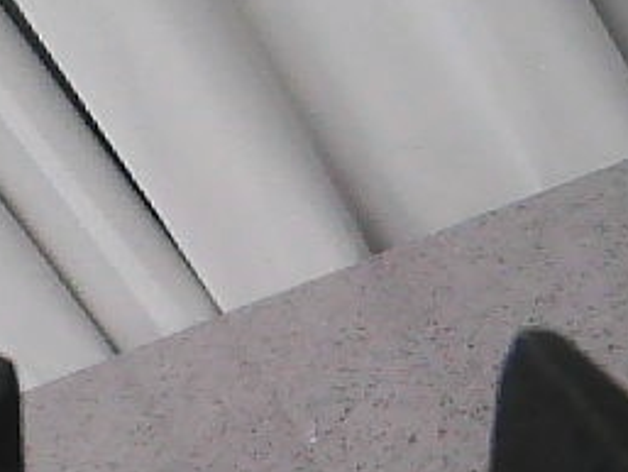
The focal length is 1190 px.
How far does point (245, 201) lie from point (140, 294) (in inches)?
3.79

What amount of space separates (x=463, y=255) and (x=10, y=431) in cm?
51.7

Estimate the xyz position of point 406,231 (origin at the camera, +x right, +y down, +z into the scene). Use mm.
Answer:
(51, -3, 668)

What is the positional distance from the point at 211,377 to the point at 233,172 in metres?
0.109

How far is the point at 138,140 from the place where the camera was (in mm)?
642

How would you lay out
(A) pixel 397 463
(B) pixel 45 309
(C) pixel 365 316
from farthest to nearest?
(B) pixel 45 309 > (C) pixel 365 316 > (A) pixel 397 463

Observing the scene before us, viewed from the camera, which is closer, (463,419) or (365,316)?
(463,419)

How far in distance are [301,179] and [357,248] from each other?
51 mm

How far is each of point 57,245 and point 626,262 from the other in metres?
0.330

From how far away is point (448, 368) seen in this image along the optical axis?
54.0 cm

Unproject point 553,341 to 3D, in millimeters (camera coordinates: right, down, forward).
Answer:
(22, 10, 115)

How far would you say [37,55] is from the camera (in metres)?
0.645

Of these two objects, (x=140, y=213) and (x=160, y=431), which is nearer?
(x=160, y=431)

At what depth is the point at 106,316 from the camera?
2.359 feet

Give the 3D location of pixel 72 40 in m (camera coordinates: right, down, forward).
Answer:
(-0.127, -0.102, 0.614)

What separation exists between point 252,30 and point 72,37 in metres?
0.095

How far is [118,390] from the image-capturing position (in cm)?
68.1

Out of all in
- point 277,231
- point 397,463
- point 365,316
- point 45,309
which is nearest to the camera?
point 397,463

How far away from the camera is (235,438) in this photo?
0.580 meters

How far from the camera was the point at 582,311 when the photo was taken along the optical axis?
52.4 centimetres

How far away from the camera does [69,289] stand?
721 mm

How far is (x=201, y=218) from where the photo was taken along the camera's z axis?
2.178 ft
